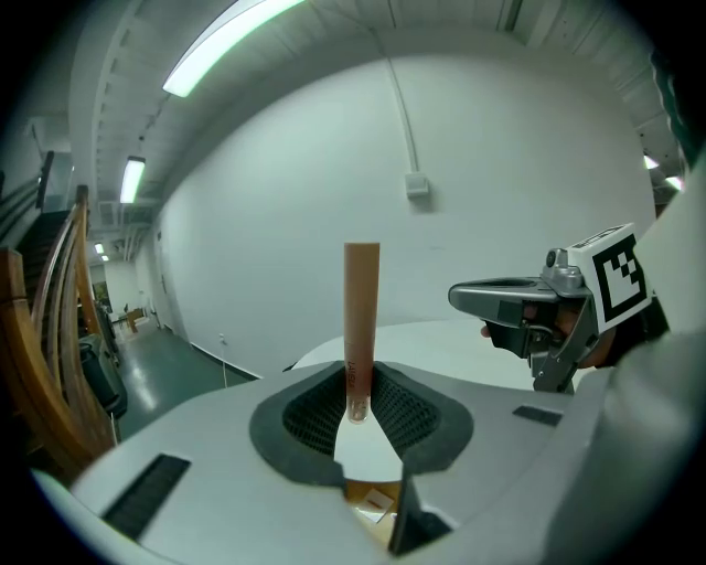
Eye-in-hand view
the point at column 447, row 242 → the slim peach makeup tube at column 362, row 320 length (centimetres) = 66
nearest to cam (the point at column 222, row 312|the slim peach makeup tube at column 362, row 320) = slim peach makeup tube at column 362, row 320
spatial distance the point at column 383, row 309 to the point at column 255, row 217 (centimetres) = 92
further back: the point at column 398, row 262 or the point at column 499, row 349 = point at column 398, row 262
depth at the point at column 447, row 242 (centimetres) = 61
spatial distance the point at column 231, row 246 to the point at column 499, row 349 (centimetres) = 157
